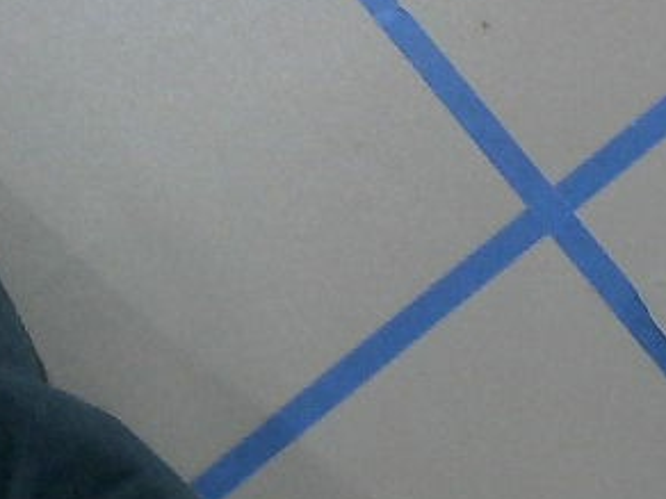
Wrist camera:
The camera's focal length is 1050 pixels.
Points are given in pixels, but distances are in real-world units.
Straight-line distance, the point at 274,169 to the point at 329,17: 2.0 inches.
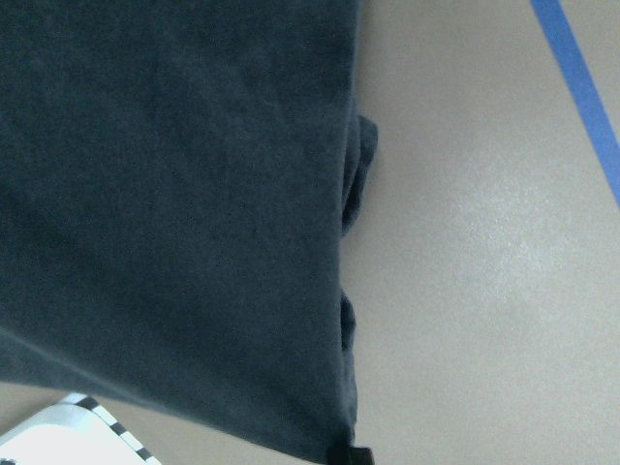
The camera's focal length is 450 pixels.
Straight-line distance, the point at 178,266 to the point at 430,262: 4.4 inches.
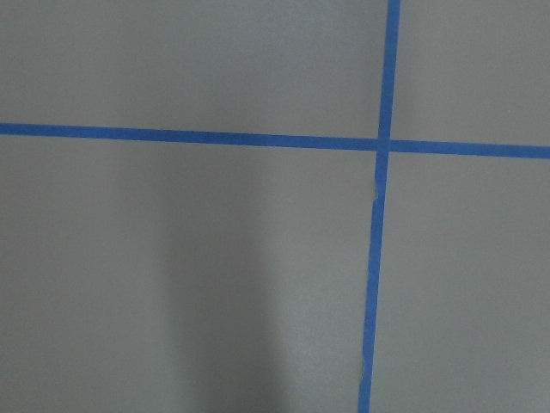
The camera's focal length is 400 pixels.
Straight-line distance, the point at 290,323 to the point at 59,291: 8.2 inches.
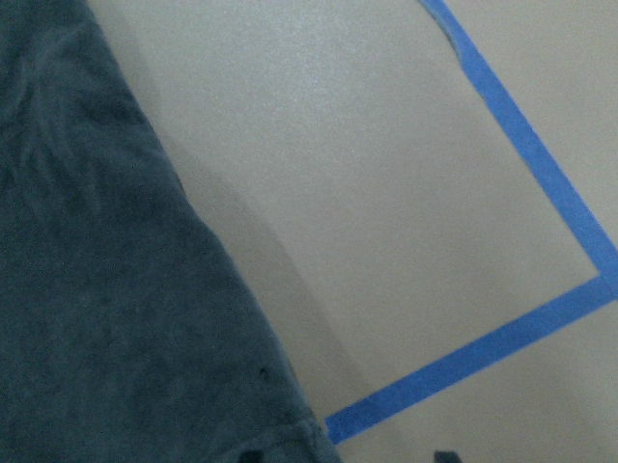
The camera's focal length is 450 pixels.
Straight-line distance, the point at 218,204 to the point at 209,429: 3.5 inches.
